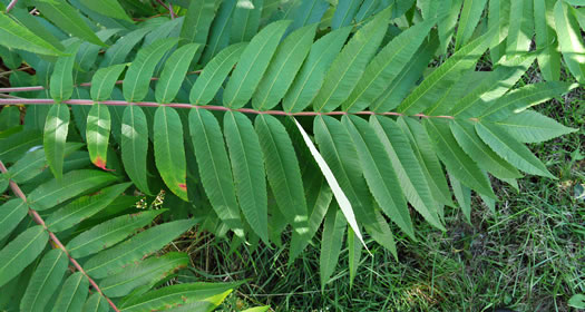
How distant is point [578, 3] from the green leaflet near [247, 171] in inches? 11.6 inches
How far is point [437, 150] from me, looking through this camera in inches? 21.8 inches
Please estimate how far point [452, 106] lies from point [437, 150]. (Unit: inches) 1.5 inches
